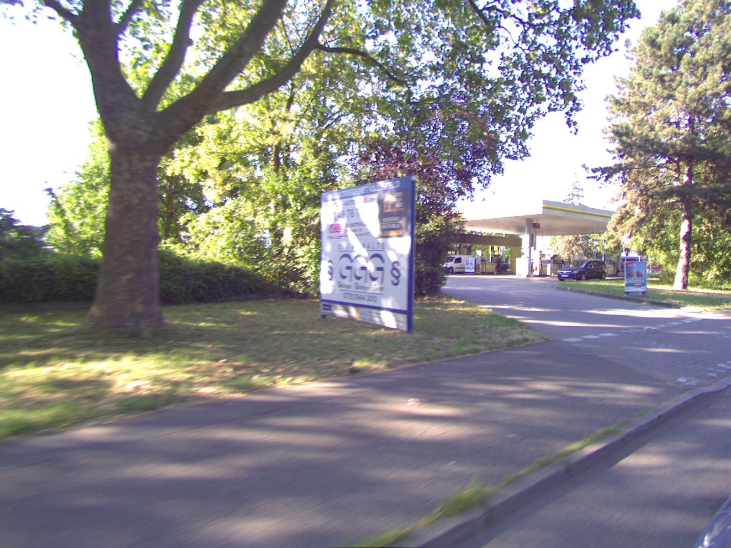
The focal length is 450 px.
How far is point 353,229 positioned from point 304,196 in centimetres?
699

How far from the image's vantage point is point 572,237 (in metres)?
56.2

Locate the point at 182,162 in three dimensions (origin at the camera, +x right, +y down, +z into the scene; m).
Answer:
(-6.66, -3.92, 16.77)

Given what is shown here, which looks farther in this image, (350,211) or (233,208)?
(233,208)

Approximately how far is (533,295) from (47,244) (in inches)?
671

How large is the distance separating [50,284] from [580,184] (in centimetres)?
6040

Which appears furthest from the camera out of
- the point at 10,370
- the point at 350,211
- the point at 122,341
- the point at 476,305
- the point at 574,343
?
the point at 476,305

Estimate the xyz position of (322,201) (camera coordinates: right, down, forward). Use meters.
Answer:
(-1.01, -1.66, 10.78)

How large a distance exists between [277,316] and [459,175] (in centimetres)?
821

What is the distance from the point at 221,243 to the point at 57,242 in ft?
17.7

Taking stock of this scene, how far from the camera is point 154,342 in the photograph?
7.24 meters

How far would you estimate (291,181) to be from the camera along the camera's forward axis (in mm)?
17794

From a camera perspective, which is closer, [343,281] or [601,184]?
[343,281]

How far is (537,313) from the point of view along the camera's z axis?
1285cm

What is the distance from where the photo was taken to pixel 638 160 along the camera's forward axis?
2228 cm

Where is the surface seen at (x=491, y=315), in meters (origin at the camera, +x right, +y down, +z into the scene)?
(3.15, 0.99, 11.21)

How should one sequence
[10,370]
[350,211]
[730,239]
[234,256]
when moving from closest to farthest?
1. [10,370]
2. [350,211]
3. [234,256]
4. [730,239]

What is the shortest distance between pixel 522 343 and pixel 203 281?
405 inches

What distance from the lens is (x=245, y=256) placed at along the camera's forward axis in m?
16.6

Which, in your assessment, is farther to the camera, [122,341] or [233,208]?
[233,208]

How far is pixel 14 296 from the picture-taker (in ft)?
38.9

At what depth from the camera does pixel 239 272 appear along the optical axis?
1542 centimetres

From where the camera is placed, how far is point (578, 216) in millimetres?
36667
